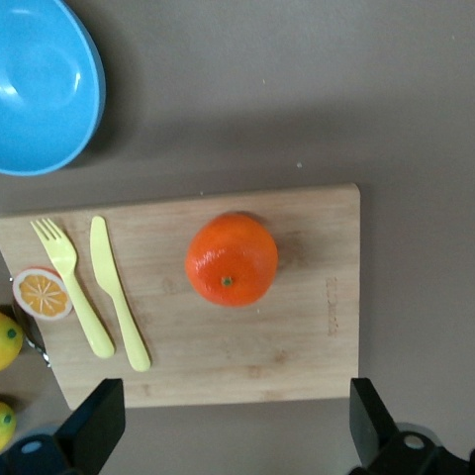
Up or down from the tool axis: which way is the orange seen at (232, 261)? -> up
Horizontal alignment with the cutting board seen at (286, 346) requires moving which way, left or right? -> right
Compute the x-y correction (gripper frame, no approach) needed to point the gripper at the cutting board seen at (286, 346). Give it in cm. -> right 3.5, down 6.5
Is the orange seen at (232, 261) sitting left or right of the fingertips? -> left
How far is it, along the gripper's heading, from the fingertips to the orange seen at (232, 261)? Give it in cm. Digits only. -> 13.1
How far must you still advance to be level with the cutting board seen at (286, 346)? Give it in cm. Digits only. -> 22.3
